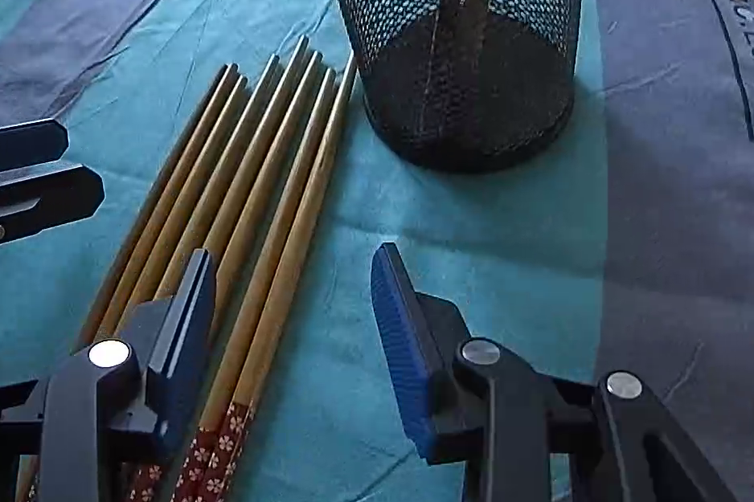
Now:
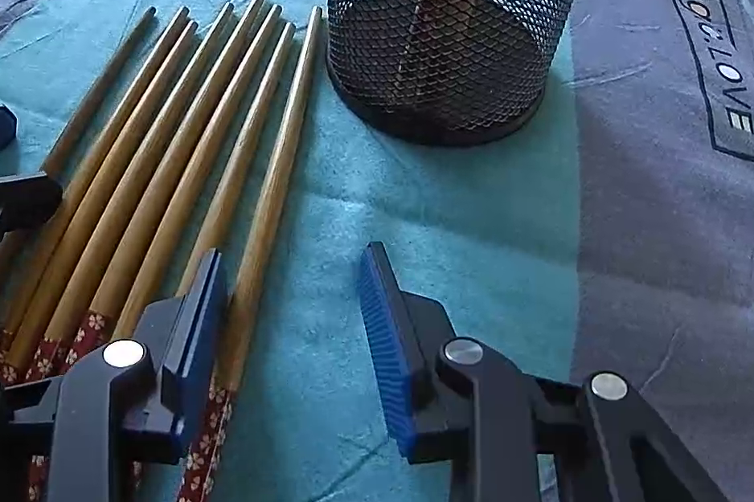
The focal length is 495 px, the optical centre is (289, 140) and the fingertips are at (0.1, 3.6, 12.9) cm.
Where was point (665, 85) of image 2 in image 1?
[698, 81]
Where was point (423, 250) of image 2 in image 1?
[452, 274]
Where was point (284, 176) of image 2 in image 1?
[314, 209]
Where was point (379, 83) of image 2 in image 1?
[407, 121]
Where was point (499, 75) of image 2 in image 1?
[519, 99]
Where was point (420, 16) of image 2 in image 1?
[435, 56]
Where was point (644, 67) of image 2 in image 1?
[675, 66]
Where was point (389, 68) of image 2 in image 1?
[414, 107]
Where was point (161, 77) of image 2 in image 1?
[217, 130]
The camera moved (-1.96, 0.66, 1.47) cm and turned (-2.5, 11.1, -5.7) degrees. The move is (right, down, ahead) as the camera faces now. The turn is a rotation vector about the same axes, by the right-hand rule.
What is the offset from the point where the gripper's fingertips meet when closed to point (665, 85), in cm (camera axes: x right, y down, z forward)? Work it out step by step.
In image 1: (698, 81)
Lens distortion: too large to triangulate
Depth ≈ 15.4 cm
Right of the camera ≈ 14.9 cm
Down from the camera ≈ -2.2 cm
From the fingertips = (right, down, depth) - fingertips = (14.9, -2.2, 15.4) - (0.1, 3.6, 12.9) = (14.8, -5.8, 2.5) cm
Would the fingertips close on that exact spot? no
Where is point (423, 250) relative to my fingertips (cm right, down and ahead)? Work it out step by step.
In image 1: (452, 274)
Lens distortion: small
Corrected for the turn = (452, 274) rotated by (2.5, -11.1, 5.7) degrees = (338, 256)
Shift in x = 338 - 423 = -85 px
Pixels from centre = 338 - 289 = 49 px
Depth = (focal length × move right - pixels from centre × move ahead) / shift = (495 × (-1.96) - 49 × 1.47) / (-85) = (-970.2 - 72.03) / (-85) = -1042.23 / (-85) = 12.3 cm
Right of the camera = (x - centre x) × depth / focal length = (423 - 289) × 12.3 / 495 = 3.3 cm
Down from the camera = (y - centre y) × depth / focal length = (250 - 140) × 12.3 / 495 = 2.7 cm
From the fingertips = (right, down, depth) - fingertips = (3.3, 2.7, 12.3) - (0.1, 3.6, 12.9) = (3.2, -0.9, -0.6) cm
Would the fingertips close on that exact spot? maybe
